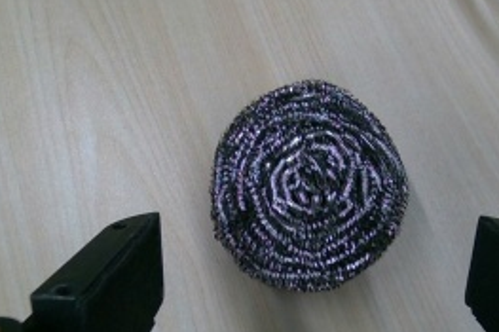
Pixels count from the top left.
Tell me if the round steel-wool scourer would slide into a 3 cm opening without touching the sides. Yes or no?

No

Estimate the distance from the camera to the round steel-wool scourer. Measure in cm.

11.5 cm

